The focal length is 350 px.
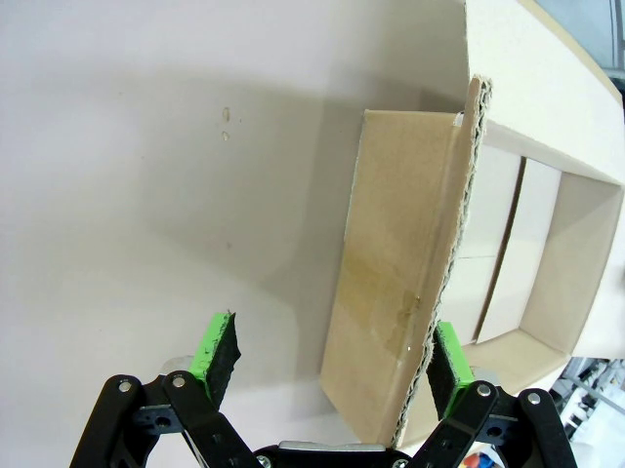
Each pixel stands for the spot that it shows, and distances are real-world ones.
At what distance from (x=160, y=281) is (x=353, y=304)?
0.472 feet

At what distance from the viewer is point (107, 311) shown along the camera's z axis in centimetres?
23.0

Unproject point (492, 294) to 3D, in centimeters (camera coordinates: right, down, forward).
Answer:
(22.7, 7.1, 40.5)

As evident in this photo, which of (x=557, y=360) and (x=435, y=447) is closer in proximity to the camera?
(x=435, y=447)

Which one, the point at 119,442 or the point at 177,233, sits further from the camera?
the point at 177,233

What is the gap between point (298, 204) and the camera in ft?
0.877

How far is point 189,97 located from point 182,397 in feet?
0.626

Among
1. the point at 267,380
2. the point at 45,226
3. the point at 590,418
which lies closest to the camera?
the point at 45,226

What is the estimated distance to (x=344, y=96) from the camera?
0.835 ft

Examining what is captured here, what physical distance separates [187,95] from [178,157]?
0.139 feet

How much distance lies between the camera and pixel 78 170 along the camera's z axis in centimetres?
19.5

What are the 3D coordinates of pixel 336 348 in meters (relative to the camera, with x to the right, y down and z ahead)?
(0.020, 0.093, 0.290)

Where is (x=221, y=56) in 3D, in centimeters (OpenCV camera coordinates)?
(-6.1, -12.3, 21.0)

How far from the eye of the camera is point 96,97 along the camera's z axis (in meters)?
0.185

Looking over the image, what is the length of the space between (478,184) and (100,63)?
35.0 cm

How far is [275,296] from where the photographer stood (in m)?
0.284

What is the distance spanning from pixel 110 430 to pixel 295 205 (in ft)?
0.699

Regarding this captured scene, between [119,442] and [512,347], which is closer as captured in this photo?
[119,442]

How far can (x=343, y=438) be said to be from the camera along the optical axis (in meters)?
0.385

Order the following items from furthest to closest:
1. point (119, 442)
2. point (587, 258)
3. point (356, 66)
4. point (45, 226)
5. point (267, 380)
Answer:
point (587, 258)
point (267, 380)
point (356, 66)
point (45, 226)
point (119, 442)

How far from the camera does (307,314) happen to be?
303 millimetres

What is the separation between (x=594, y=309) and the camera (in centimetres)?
36.5

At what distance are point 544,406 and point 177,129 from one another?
24.1 cm
